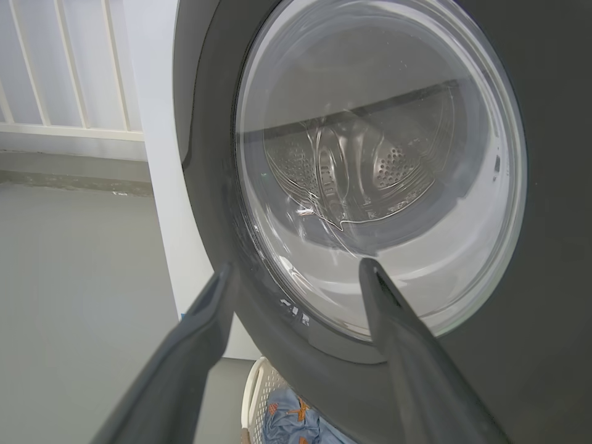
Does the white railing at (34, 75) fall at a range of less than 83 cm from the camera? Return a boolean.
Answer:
false
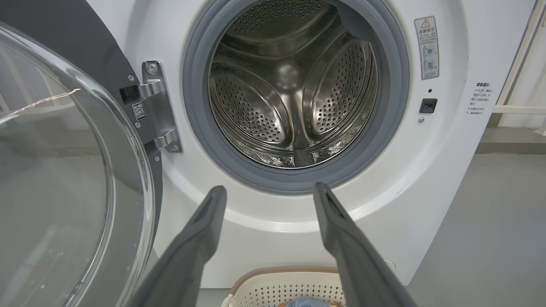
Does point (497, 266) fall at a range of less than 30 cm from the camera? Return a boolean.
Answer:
false
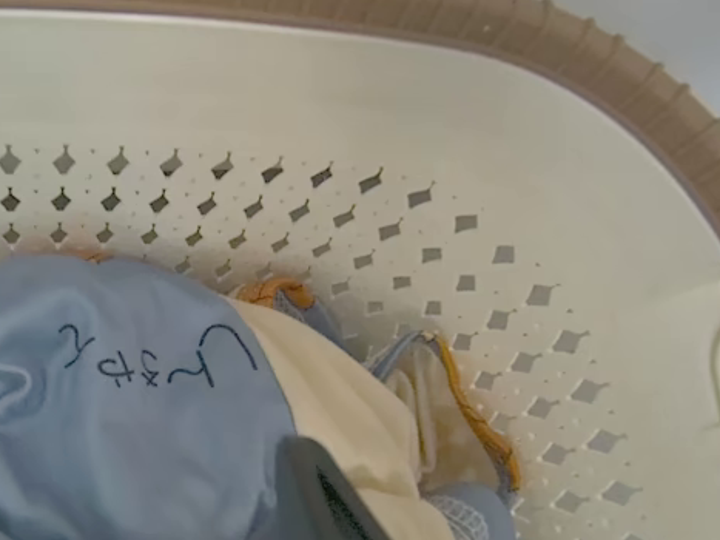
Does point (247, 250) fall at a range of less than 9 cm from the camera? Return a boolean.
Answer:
false
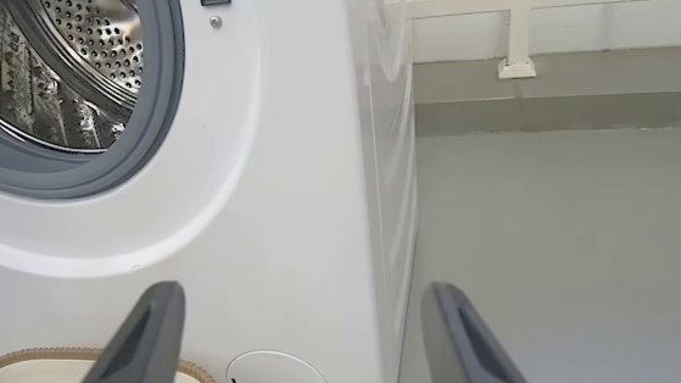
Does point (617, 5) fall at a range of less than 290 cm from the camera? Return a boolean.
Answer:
true
